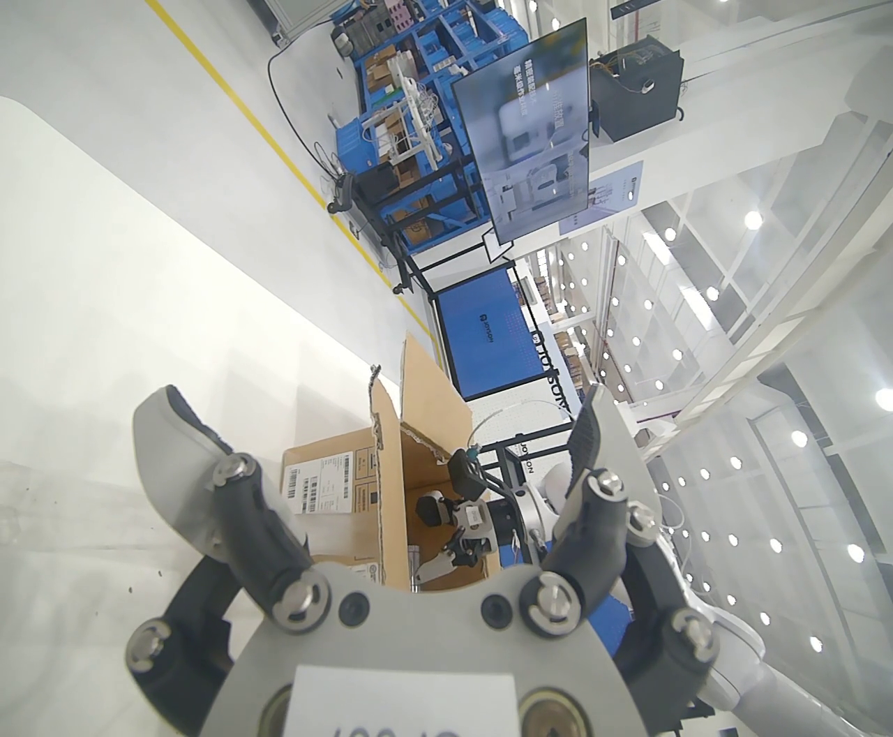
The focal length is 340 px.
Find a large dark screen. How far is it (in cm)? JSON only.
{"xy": [529, 133], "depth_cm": 218.8}
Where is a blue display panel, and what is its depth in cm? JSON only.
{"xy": [488, 329], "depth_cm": 379.2}
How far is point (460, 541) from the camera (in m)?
0.43
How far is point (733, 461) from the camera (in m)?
4.83
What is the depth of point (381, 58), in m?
3.99
